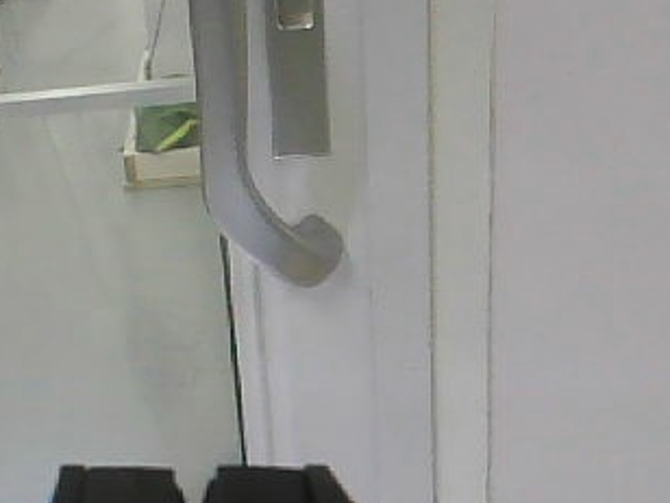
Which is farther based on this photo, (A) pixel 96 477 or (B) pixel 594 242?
(B) pixel 594 242

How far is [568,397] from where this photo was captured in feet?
2.059

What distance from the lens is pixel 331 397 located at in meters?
0.593

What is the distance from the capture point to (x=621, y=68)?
53.1cm

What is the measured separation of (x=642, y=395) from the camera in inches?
24.68

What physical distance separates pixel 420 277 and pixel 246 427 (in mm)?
141

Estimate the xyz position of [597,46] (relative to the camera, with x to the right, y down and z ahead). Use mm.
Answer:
(121, -96, 529)

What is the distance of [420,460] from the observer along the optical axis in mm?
623

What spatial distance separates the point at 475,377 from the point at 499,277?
0.060m

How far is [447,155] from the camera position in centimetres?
55.0

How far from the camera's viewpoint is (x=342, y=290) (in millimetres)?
565

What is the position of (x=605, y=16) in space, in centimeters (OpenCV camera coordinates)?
(12.2, -10.8, 52.1)

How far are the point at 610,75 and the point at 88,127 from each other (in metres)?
0.252

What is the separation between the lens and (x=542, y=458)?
0.644m

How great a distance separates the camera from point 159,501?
10.2 cm

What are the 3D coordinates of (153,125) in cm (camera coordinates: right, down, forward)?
(-8.9, -6.3, 52.7)

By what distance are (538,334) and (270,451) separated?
15.9cm

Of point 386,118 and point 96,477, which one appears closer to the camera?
point 96,477

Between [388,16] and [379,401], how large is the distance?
0.705 ft

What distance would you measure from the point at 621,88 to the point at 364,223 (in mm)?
135
